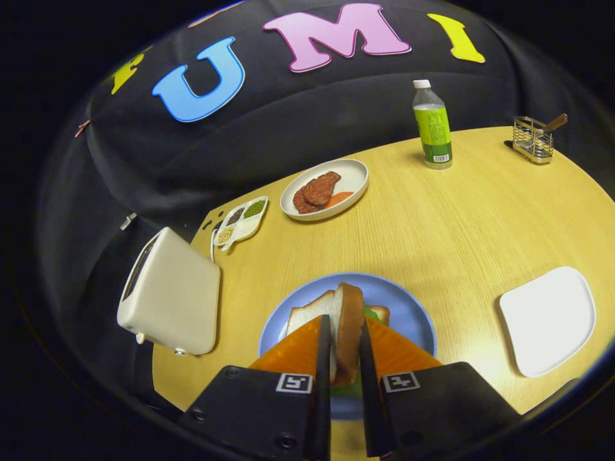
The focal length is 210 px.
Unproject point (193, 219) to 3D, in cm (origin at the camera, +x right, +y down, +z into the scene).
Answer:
(-51.3, -5.8, 83.7)

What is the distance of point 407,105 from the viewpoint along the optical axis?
1.446ft

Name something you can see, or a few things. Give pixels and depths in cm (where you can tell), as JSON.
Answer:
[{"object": "oval white dish", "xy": [348, 173], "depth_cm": 45.7}, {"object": "cream toaster", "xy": [169, 294], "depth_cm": 23.7}, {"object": "wooden worktop", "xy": [460, 237], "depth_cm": 22.5}, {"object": "leafy greens", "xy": [371, 314]}, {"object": "round blue plate", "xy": [406, 307], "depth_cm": 18.5}, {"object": "small divided dish", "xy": [241, 221], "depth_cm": 49.7}]

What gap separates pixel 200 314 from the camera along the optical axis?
0.27 m

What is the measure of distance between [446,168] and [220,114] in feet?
2.03

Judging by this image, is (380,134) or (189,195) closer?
(380,134)

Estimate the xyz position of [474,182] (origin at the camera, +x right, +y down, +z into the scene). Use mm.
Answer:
(289, -104, 277)

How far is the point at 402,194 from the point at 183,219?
2.898ft

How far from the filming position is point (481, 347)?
123 millimetres

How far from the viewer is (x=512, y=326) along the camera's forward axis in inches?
4.42

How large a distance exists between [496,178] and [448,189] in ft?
0.36

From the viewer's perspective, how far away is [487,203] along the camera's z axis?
235mm

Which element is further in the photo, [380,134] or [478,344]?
[380,134]

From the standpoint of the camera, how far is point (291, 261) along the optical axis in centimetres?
34.0

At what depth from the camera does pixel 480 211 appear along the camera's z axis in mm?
234

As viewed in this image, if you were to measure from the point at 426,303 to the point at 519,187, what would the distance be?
30.2cm

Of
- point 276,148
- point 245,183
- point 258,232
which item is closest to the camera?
point 258,232

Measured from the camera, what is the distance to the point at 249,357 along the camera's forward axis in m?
0.24
